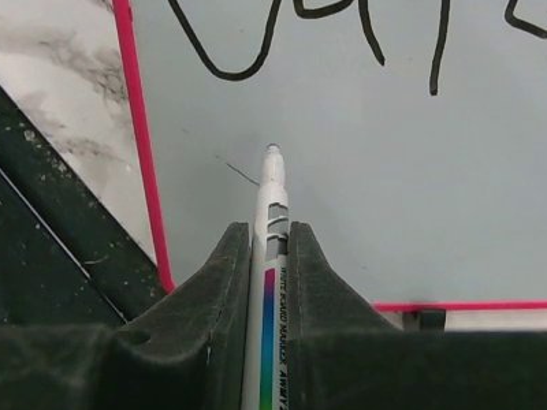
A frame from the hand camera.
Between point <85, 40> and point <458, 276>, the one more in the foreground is point <458, 276>.
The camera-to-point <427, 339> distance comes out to 1.4 inches.
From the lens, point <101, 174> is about 12.9 inches away.
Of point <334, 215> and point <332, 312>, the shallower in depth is point <332, 312>.
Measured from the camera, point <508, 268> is 10.4 inches away.
